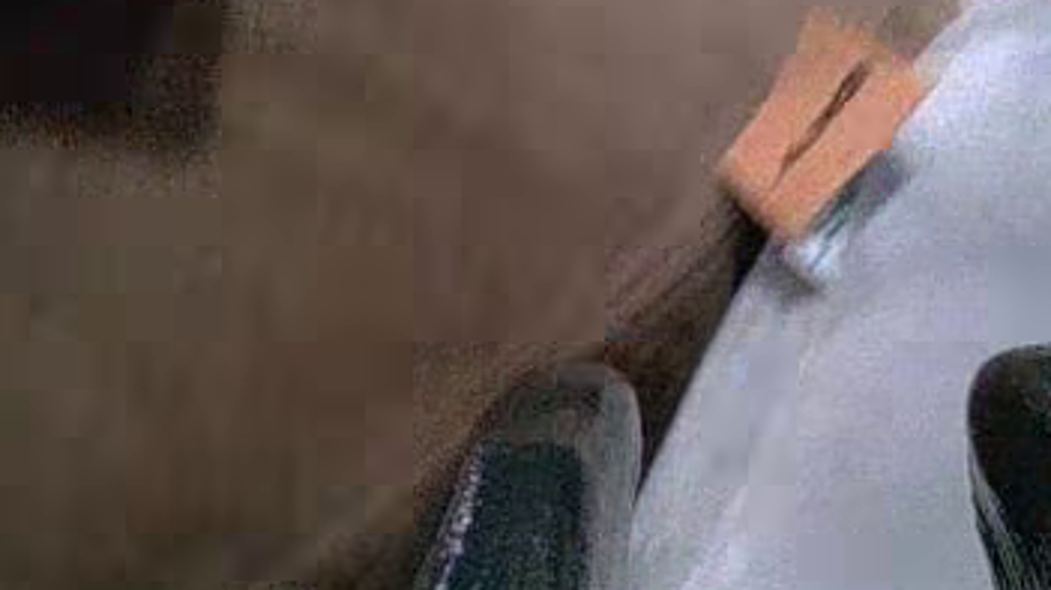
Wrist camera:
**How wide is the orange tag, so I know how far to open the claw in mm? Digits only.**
48

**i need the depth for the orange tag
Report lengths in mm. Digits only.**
272

